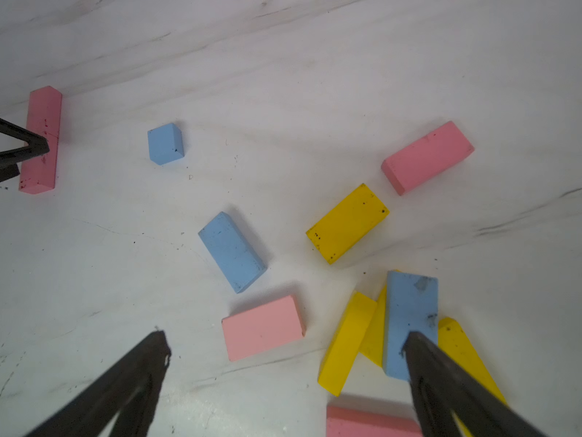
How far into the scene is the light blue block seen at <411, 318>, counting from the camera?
0.16 m.
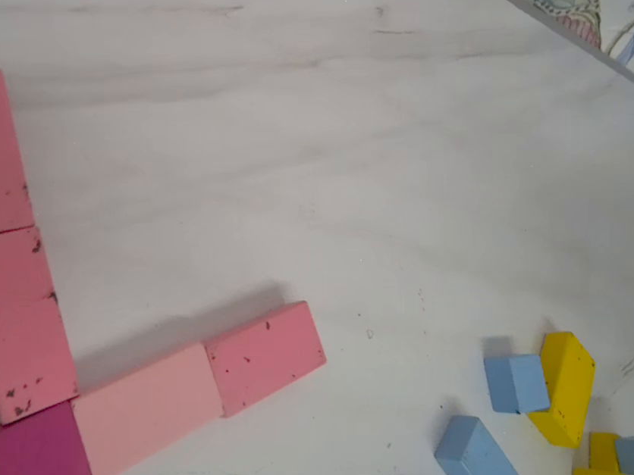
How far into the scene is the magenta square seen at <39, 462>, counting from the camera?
0.15 m.
